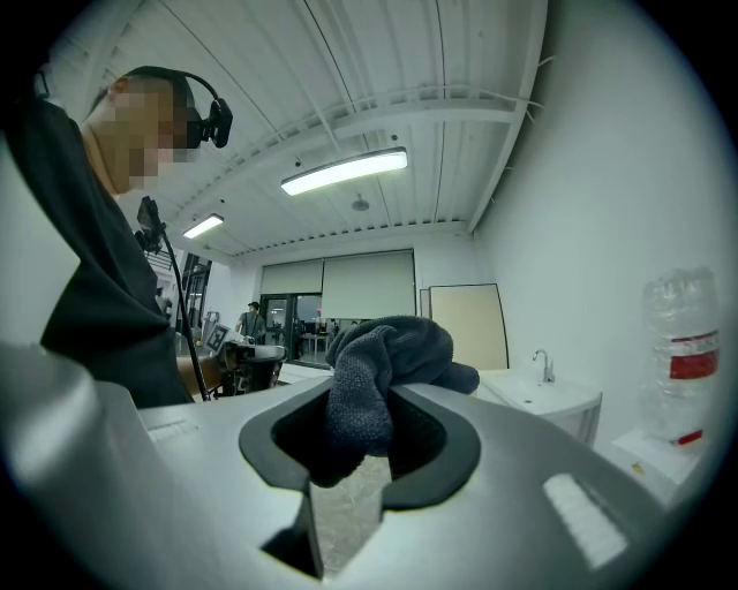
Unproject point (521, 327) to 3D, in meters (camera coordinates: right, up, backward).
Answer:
(1.664, -0.416, -1.456)

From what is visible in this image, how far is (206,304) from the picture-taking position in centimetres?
426.9

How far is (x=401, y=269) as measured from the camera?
3.11 m

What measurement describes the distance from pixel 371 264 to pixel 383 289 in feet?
1.81

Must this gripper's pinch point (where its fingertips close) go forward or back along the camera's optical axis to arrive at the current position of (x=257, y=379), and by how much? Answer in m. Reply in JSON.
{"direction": "forward", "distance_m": 0.203}

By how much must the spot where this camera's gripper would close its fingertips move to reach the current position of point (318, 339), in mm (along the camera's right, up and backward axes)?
(-995, -1048, -3519)

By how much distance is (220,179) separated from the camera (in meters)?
1.62

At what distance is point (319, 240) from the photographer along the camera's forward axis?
343.7cm

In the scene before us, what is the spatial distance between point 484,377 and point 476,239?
223.1 cm

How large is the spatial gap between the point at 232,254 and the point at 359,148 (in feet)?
14.46

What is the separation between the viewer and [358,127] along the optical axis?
1.10m

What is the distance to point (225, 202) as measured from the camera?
2084 millimetres

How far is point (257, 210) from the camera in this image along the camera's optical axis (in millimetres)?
2421

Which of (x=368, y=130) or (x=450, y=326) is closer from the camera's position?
(x=368, y=130)

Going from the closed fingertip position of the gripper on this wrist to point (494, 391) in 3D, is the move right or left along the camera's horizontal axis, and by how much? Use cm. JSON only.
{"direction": "right", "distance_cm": 99.8}

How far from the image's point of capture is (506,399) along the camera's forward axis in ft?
2.78

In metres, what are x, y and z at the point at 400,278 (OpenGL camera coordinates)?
(0.641, 0.189, -3.079)

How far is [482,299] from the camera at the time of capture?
205.7 centimetres

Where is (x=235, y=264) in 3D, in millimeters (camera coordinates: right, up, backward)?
(-3607, 679, -4190)

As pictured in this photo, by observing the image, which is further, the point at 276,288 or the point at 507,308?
the point at 276,288

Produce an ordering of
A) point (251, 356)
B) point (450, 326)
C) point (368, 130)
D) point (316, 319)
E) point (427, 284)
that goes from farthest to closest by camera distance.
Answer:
point (316, 319) > point (427, 284) > point (450, 326) > point (368, 130) > point (251, 356)

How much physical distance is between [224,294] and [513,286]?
6138 millimetres

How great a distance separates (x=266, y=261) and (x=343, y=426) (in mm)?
4556

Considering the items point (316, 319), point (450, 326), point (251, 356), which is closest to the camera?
point (251, 356)

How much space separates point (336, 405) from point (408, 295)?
299.7 centimetres

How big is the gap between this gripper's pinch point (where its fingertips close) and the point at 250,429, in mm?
68

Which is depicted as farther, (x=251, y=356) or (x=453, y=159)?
(x=453, y=159)
